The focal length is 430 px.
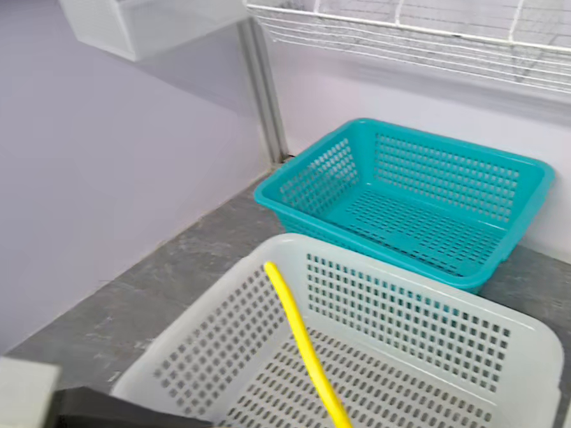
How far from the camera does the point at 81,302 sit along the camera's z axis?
69.3 cm

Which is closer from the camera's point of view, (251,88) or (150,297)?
(150,297)

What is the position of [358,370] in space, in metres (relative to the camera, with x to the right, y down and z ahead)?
(0.088, 0.171, 0.478)

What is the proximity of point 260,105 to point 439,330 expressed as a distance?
1.978ft

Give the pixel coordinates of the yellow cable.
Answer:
(316, 369)

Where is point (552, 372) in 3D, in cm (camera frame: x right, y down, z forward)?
(22.3, 12.3, 31.3)

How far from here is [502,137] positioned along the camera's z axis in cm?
57.1

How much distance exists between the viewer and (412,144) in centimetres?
67.9

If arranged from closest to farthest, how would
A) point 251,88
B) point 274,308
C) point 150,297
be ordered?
1. point 274,308
2. point 150,297
3. point 251,88

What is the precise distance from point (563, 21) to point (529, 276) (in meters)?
0.29

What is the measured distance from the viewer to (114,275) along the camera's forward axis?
30.93 inches

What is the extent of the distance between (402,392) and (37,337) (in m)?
0.51

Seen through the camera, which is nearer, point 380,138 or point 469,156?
point 469,156

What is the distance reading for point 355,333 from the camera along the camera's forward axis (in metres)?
0.51

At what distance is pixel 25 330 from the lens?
2.337ft

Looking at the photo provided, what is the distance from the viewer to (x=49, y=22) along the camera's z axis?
64.1 centimetres

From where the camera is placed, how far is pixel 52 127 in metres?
0.67

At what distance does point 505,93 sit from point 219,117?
509 millimetres
